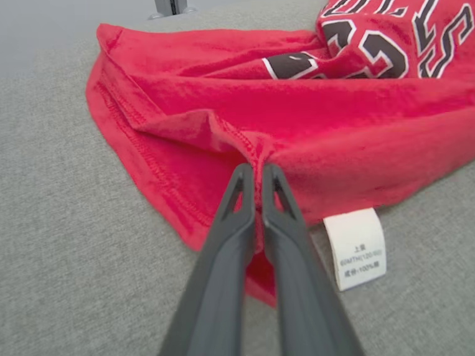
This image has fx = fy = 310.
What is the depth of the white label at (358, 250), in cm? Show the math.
Real size ≈ 3.1 cm
Endpoints: (350, 212), (365, 282)
Size in pixels = √((365 − 350)² + (282 − 212)²) = 72 px
Distance = focal length × real size ÷ size in pixels = 310 × 3.1 ÷ 72 = 13.3 cm
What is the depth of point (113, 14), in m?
0.579
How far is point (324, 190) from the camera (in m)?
0.137
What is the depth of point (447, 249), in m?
0.148
